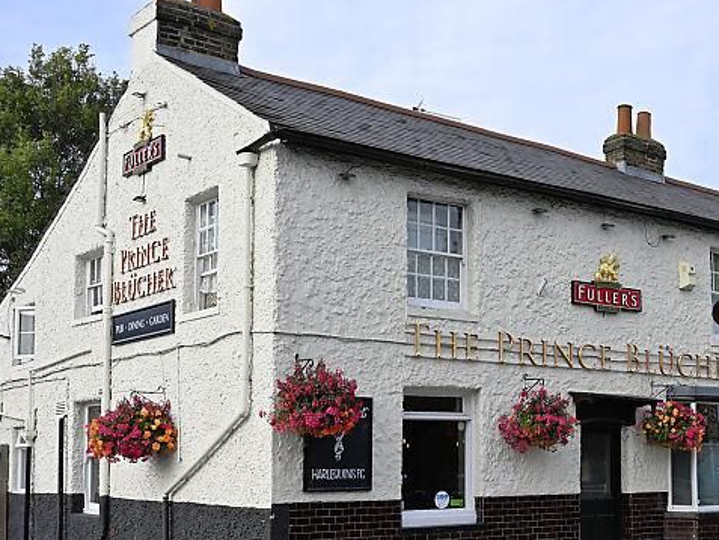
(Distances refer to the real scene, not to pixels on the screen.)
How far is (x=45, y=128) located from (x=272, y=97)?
19630 millimetres

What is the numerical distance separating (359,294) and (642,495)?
5.74 m

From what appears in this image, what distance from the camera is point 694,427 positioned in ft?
52.9

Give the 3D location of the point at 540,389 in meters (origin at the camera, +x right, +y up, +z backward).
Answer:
(2.45, -1.62, -15.23)

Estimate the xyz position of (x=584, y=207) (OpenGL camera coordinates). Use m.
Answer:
(3.28, 0.91, -16.41)

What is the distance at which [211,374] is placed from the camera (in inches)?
571

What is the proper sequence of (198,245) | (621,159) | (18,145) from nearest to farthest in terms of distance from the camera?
(198,245), (621,159), (18,145)

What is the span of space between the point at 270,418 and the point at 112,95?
2387cm

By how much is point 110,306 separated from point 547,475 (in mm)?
7060

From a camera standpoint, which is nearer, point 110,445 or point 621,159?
point 110,445

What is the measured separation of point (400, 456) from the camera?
14000 mm

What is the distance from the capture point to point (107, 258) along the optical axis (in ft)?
58.2

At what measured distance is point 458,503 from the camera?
14700 millimetres

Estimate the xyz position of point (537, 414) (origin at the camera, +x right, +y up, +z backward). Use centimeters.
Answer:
(234, -189, -1478)

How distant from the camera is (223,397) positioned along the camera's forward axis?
14.1 meters

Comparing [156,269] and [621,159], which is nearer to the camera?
[156,269]

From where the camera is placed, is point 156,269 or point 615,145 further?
point 615,145

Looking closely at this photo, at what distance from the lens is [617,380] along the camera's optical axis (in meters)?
16.4

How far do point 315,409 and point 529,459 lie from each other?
12.6 ft

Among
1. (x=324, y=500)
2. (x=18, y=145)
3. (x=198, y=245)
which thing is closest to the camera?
(x=324, y=500)

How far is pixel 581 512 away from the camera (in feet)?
52.2

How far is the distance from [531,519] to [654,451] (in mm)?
2711

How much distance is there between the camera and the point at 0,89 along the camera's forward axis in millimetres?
32957
